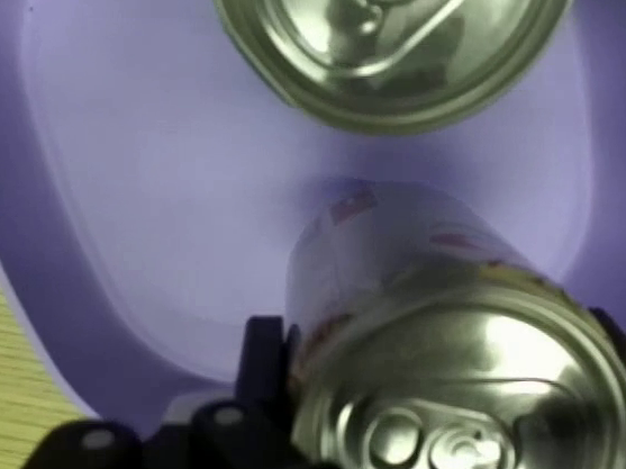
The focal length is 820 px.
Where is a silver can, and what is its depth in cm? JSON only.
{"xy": [460, 376], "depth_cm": 13.3}
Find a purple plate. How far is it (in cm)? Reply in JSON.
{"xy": [145, 176], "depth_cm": 24.3}
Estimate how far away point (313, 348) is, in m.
0.140
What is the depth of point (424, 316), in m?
0.133
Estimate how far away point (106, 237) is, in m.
0.251
